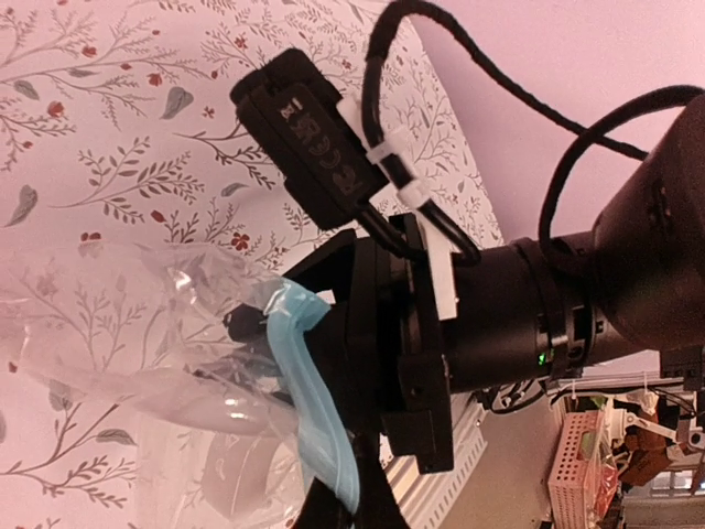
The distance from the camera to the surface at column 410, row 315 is 11.1 cm.
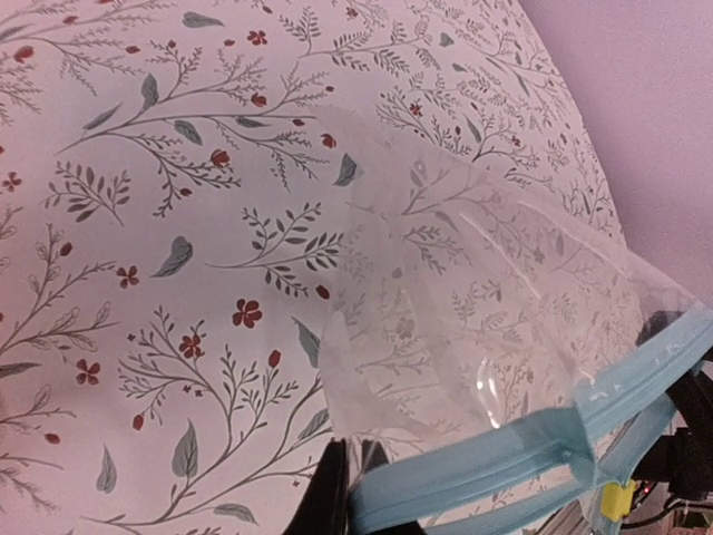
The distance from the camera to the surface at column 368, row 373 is 22.8 cm.
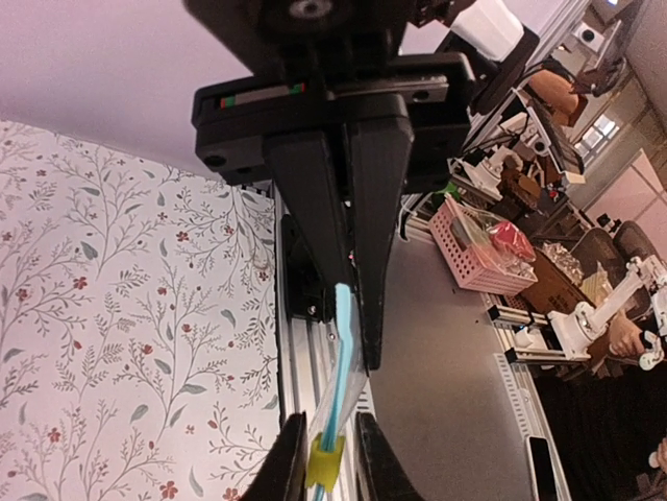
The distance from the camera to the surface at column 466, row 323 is 67.4 cm.
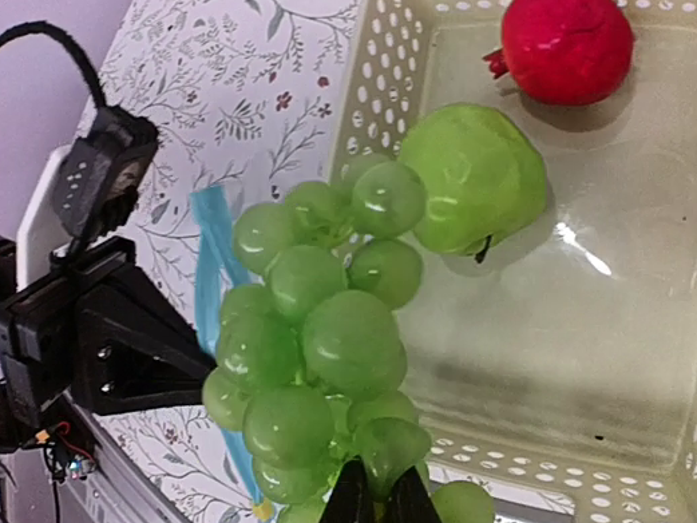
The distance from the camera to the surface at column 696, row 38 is 20.1 cm.
